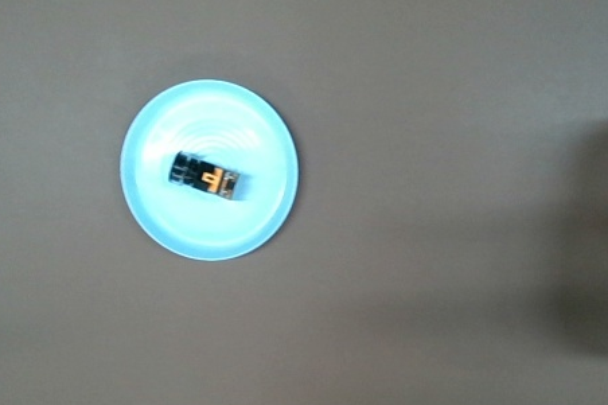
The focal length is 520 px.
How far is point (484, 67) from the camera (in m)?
0.528
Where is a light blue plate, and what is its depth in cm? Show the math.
Pixel: (219, 121)
Edges: (209, 80), (209, 260)
Size in pixels = 260 - 80 = 180 px
True size ≈ 18.6 cm
Distance = focal length · true size / size in pixels = 520 · 18.6 / 180 = 53.7 cm
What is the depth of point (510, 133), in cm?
53.9
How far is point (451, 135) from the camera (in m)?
0.542
